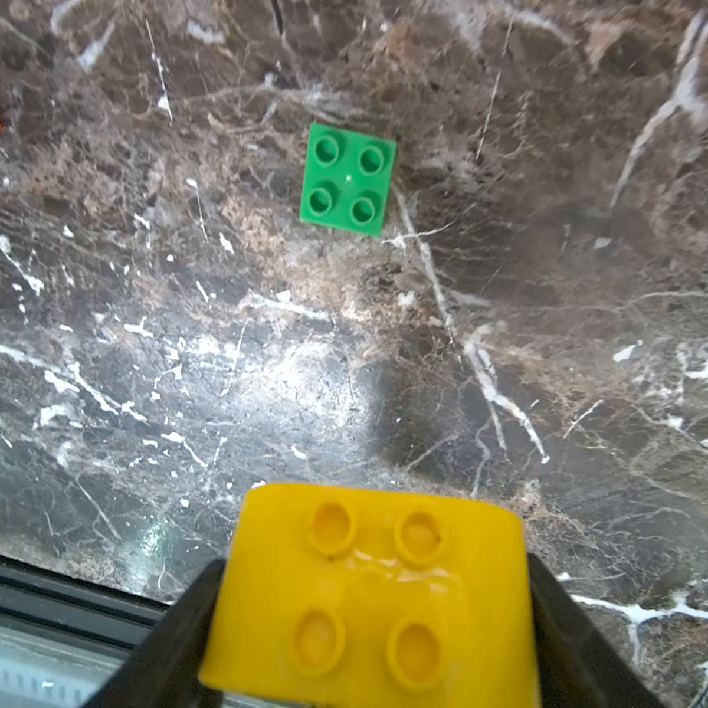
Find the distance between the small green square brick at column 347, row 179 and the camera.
Estimated at 5.7 inches.
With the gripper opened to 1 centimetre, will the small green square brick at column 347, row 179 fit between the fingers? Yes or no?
no
